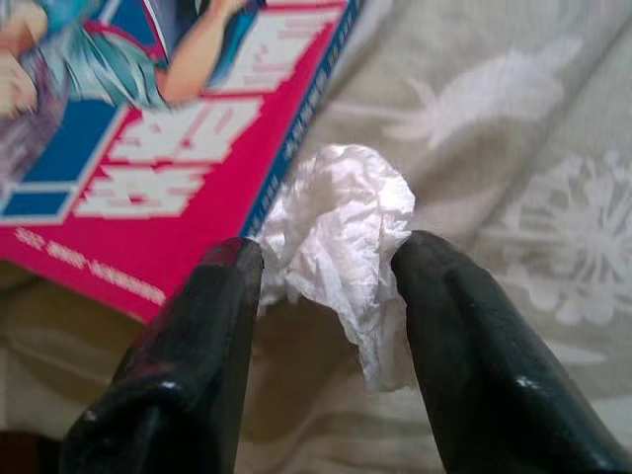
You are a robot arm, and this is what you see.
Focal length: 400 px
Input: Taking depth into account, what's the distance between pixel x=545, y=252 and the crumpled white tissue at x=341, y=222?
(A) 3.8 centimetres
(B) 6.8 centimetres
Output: B
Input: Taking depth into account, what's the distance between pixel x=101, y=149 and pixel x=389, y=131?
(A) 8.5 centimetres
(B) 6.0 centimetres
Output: A
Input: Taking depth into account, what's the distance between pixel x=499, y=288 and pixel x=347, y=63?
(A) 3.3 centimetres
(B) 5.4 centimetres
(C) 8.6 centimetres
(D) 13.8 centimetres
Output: C
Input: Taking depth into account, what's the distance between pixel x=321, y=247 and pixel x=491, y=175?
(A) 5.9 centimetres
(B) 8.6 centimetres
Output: A
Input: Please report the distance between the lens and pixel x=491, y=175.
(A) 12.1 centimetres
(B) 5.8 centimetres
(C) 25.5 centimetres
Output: A
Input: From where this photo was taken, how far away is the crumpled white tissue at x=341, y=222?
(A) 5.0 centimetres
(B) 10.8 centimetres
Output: B
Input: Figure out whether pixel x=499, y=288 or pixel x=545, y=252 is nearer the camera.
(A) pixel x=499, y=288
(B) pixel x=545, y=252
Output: A
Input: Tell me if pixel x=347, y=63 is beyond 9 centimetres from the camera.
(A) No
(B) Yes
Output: B
